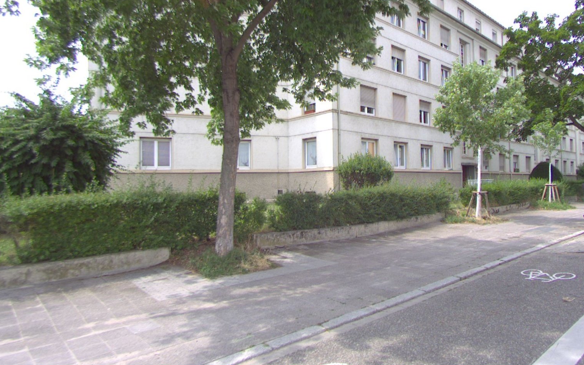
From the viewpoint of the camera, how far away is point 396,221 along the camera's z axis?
39.2 feet

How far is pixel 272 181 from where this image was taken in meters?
23.0

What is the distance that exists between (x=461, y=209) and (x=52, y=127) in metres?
13.9

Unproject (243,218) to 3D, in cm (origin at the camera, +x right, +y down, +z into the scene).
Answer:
(-107, 77, 861)

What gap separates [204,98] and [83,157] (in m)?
3.52

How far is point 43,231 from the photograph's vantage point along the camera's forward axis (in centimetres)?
619

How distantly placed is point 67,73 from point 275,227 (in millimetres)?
5071

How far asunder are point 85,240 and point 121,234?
531mm

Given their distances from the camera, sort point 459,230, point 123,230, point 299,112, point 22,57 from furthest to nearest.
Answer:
point 299,112, point 459,230, point 123,230, point 22,57

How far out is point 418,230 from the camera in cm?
1150

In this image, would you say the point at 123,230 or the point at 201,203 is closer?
the point at 123,230

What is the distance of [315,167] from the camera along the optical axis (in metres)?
21.4

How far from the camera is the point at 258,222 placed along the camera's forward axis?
8.80 meters

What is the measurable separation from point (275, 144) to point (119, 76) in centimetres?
1608

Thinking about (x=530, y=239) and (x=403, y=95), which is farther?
(x=403, y=95)

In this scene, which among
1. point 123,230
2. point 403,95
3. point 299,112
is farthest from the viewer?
point 403,95

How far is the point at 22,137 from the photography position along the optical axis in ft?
28.4

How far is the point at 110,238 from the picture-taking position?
22.3ft

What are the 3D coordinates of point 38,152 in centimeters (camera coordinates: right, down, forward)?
(-582, -68, 921)

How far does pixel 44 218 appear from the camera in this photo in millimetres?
6156

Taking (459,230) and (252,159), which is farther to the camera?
(252,159)

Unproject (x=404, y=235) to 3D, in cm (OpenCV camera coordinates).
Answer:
(319, 143, 1075)

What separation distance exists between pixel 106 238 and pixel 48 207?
104 cm
